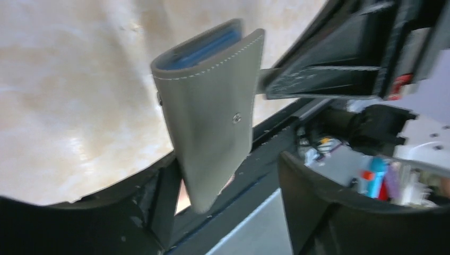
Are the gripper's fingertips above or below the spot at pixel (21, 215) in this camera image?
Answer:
above
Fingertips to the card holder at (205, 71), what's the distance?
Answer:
about 0.067 m
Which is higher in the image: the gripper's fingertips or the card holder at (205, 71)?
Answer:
the card holder at (205, 71)
